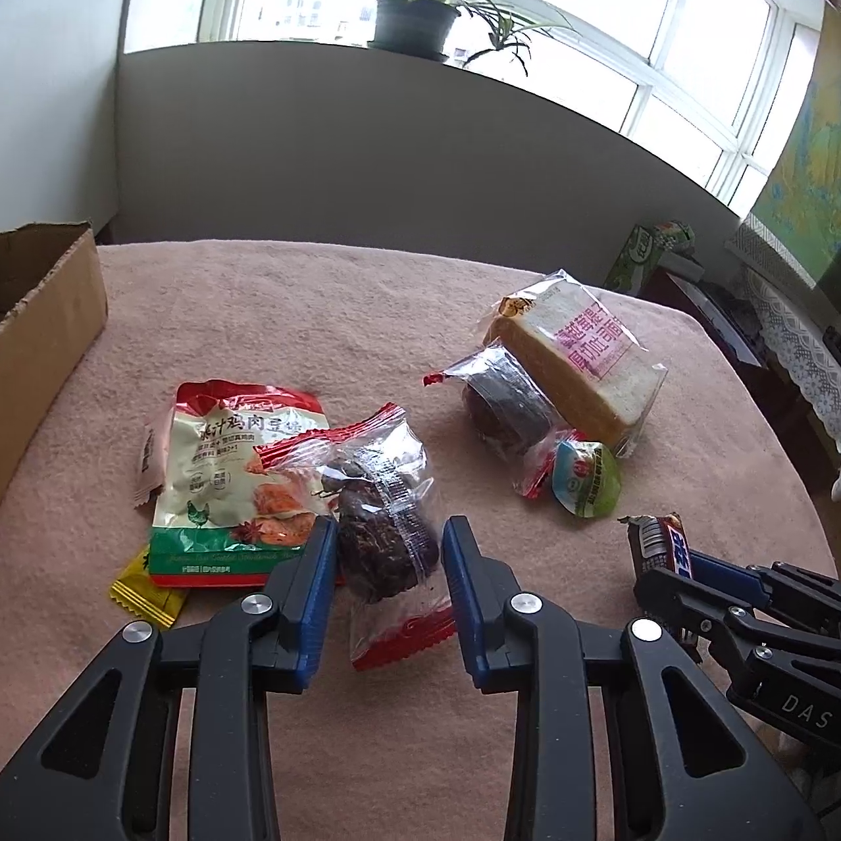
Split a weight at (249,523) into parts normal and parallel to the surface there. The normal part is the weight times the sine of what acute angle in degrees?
81
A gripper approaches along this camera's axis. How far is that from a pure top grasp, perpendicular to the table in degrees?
43
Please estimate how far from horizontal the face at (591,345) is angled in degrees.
11
